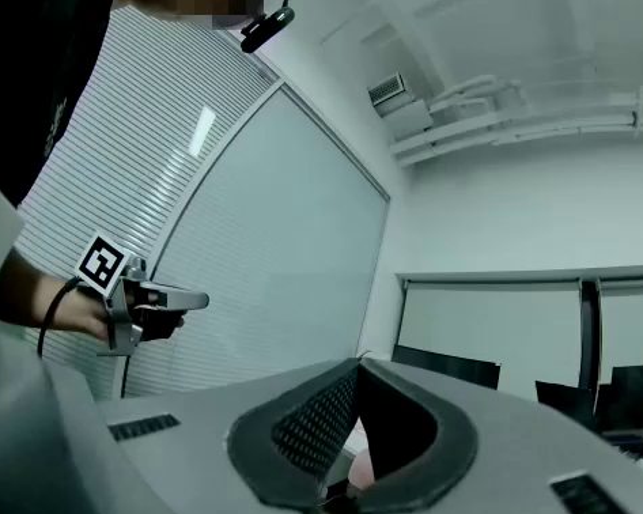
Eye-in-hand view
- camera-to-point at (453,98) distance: 1.22 m
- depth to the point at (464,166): 1.52 m
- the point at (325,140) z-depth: 1.23 m
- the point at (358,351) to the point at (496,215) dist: 1.41 m
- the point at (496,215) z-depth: 1.14 m
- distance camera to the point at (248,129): 0.92 m
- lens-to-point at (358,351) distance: 1.28 m
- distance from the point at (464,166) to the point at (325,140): 1.32 m
